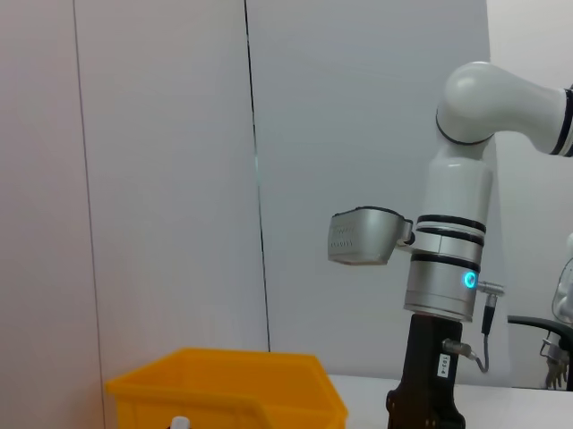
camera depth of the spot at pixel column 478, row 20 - 85.6 cm
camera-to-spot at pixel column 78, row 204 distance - 61.2 cm
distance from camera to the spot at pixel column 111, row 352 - 64.2 cm
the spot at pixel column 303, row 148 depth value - 96.1 cm
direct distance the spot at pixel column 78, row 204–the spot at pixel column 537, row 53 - 237.5 cm
